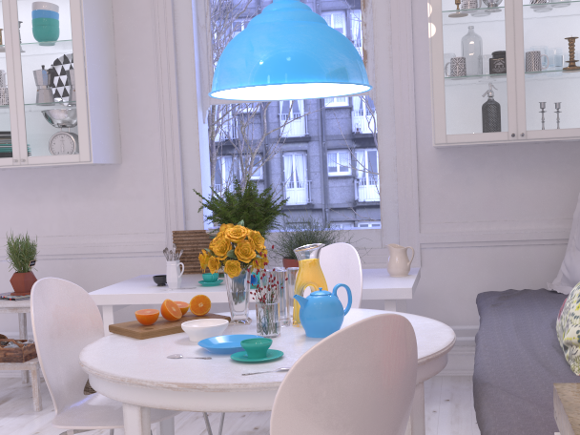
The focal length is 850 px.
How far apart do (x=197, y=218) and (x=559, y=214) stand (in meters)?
2.01

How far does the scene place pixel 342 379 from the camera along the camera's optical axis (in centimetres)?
162

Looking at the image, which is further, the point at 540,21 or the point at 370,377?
the point at 540,21

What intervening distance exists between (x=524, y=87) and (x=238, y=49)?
1.85 m

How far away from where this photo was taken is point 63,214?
5022mm

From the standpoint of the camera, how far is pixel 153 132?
4883 mm

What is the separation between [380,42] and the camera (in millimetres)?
4630

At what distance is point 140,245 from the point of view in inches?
193

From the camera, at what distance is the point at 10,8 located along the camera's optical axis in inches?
181

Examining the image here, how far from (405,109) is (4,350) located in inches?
95.6

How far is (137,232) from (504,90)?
87.2 inches

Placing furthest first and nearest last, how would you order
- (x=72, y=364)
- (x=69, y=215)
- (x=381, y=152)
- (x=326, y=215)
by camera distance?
1. (x=326, y=215)
2. (x=69, y=215)
3. (x=381, y=152)
4. (x=72, y=364)

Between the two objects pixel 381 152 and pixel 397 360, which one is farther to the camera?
pixel 381 152

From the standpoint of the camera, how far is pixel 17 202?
508 centimetres

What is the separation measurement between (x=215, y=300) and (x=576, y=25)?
215cm

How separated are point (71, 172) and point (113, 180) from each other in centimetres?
26

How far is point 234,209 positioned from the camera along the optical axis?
13.7ft

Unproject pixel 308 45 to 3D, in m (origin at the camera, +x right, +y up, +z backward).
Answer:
(0.06, 0.55, -2.70)

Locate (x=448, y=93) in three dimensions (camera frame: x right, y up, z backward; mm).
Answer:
(783, 608, -4153)

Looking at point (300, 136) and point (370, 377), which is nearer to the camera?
point (370, 377)

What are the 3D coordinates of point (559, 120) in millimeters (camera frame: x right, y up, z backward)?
(1301, 468, -4052)

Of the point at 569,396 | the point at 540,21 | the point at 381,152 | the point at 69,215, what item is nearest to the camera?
the point at 569,396

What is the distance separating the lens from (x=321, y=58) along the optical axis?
106 inches
